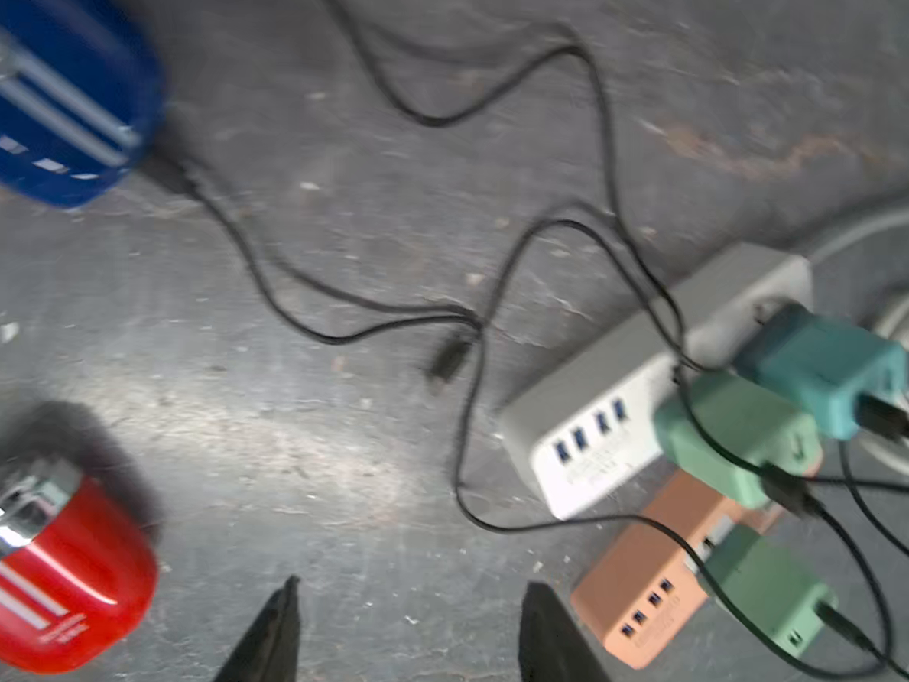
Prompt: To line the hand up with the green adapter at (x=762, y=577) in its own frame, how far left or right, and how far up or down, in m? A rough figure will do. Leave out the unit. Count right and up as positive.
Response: [0.18, -0.14]

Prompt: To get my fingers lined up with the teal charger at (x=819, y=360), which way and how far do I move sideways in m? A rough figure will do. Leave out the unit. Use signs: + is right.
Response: 0.17

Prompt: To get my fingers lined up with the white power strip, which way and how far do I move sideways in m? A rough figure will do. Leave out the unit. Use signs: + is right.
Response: 0.08

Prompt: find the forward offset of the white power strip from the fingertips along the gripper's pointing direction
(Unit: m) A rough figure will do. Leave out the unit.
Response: 0.12

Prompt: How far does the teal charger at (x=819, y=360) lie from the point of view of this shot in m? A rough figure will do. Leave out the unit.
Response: 0.21

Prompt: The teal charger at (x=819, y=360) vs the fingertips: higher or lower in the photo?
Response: higher

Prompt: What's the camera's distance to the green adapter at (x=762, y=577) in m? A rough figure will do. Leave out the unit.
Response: 0.26

